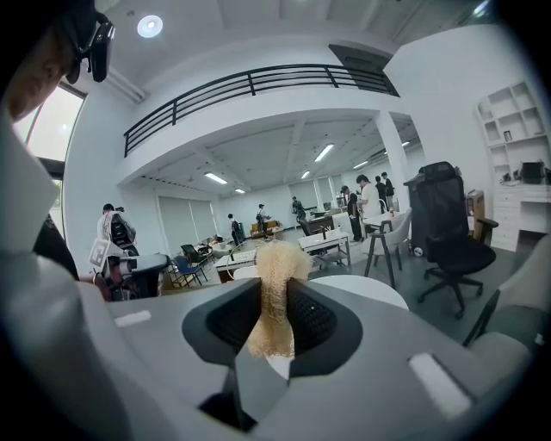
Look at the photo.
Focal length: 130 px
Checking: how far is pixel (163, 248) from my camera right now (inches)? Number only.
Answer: 104.5
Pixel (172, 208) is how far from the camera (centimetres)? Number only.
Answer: 332.9
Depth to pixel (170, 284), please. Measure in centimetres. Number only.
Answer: 232.3
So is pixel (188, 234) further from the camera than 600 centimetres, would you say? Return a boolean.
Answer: False
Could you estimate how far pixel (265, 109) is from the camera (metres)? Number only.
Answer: 1.559
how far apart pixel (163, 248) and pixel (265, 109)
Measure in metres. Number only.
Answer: 3.787
